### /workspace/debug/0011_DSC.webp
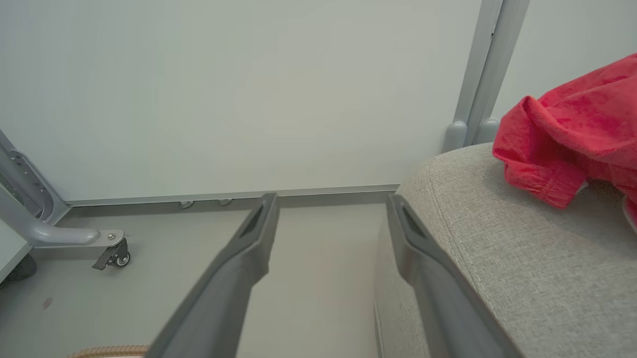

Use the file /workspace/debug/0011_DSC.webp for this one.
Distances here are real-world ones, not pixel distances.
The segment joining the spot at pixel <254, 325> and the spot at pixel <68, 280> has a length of 18 inches.
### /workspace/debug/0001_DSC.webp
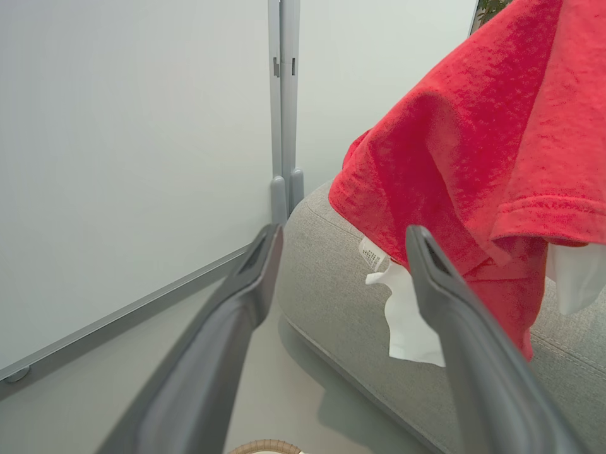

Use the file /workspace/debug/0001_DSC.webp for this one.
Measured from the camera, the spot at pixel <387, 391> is 16 inches away.
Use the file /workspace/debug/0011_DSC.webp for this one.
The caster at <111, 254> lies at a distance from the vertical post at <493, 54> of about 34 inches.
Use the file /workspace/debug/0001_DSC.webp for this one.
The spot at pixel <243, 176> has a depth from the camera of 28 inches.
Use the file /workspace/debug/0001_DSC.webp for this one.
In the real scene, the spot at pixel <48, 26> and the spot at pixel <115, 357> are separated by 22 inches, point to point.
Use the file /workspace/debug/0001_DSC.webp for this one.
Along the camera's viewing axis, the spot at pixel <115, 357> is 24 inches out.
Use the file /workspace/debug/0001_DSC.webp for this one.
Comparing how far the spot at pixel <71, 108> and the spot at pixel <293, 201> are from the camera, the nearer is the spot at pixel <71, 108>.
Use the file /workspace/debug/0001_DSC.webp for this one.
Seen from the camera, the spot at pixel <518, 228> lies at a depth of 5 inches.
